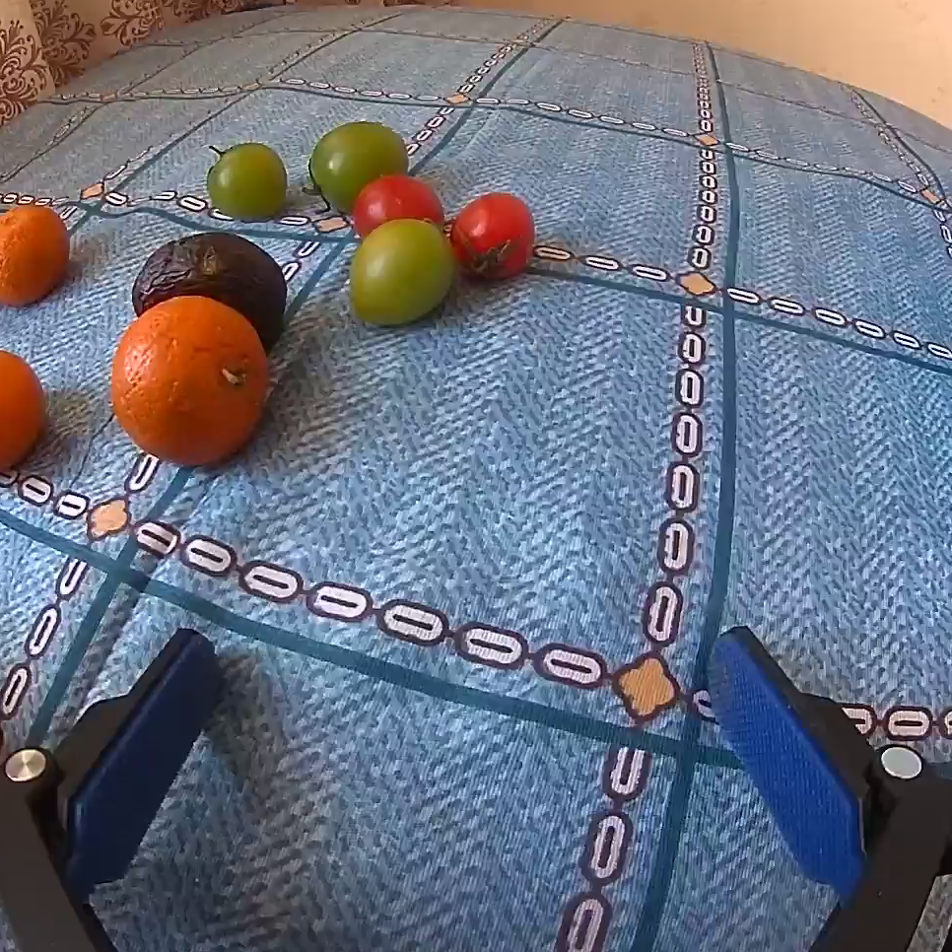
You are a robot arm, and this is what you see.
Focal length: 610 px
Operator: If the picture were mirrored horizontally, on which side of the dark avocado would the green round fruit at pixel <400, 277> show up, right or left?
Robot: Left
Operator: If this camera image were flipped horizontally once, which side of the dark avocado would the green round fruit at pixel <400, 277> be on: left or right?
Robot: Left
